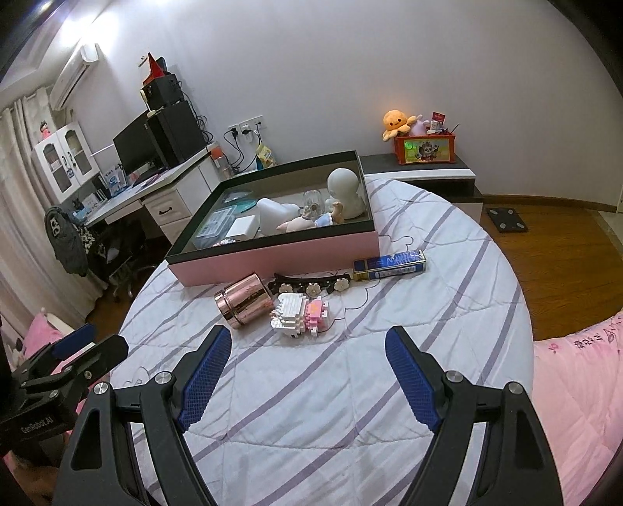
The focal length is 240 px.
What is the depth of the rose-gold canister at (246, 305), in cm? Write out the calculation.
True size ≈ 4.3 cm
Edge pixels: (234, 282), (254, 319)
Apparent size = sqrt((254 - 234)^2 + (319 - 282)^2) = 42 px
Depth = focal length * true size / apparent size = 240 * 4.3 / 42 = 24.6 cm
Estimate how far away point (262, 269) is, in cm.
28.8
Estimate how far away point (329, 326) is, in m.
0.223
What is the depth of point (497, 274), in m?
0.200
